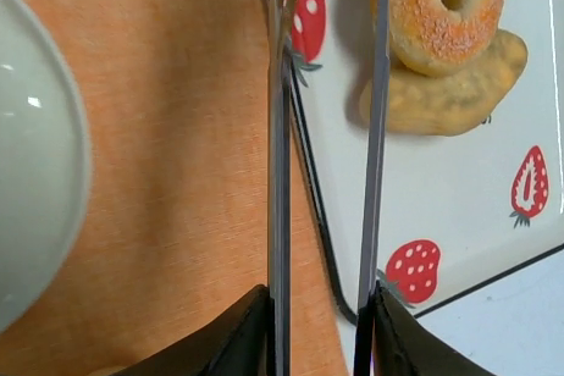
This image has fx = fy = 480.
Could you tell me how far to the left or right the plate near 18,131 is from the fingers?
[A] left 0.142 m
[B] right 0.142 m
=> A
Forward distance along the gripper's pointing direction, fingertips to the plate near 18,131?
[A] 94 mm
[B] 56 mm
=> A
